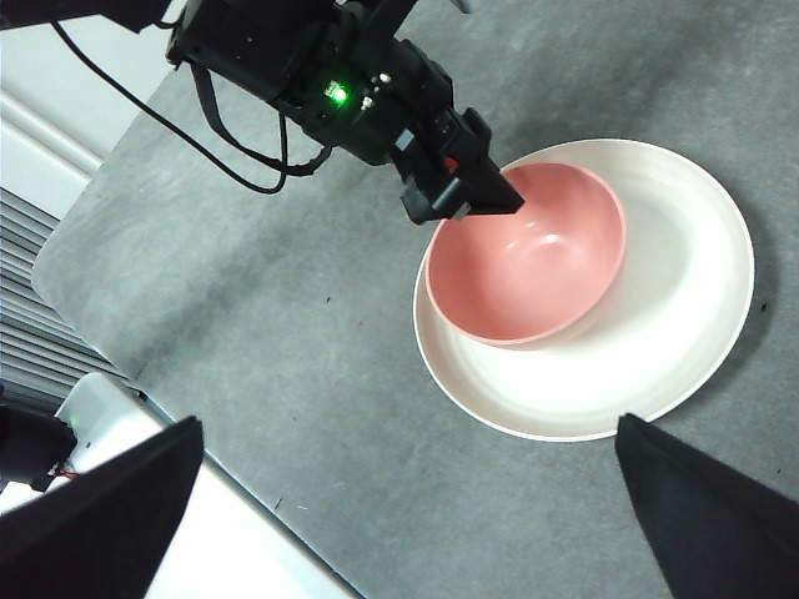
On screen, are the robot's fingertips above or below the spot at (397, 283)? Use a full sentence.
The robot's fingertips appear below the spot at (397, 283) in the picture.
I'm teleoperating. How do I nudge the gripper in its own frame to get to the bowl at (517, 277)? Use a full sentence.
It's 7.3 cm to the right, 5.3 cm down and 25.6 cm forward.
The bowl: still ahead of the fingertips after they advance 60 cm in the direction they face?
No.
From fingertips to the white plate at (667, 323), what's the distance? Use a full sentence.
Measured from the fingertips, the white plate is 24.9 cm away.
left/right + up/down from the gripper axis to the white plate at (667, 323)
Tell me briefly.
Move 14.7 cm to the right and 5.9 cm down.
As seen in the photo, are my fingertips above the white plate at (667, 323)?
No.
